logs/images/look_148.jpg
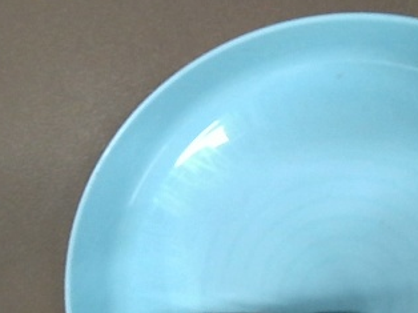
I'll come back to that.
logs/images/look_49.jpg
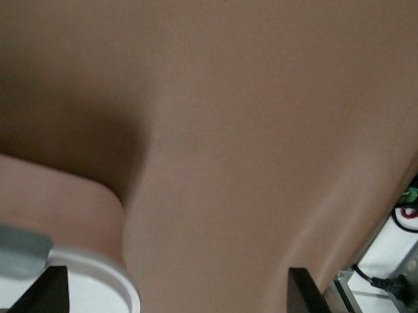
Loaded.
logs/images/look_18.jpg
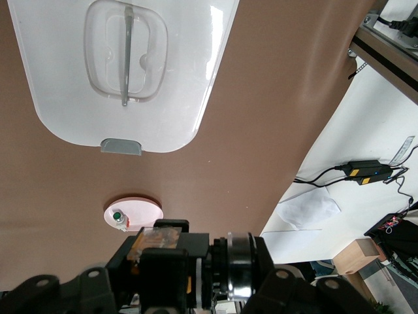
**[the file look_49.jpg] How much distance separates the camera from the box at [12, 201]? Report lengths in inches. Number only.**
12.4

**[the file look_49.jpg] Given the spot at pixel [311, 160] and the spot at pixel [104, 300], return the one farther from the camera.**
spot at pixel [311, 160]

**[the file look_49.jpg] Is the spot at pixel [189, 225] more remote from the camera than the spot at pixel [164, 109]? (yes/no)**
yes

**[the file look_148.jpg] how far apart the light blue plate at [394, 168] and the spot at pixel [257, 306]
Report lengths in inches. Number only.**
2.6

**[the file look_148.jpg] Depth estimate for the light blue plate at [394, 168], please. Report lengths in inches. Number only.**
6.4

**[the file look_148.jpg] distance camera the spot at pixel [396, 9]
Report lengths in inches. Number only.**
6.5

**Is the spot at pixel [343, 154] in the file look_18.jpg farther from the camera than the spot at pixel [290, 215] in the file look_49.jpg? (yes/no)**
yes

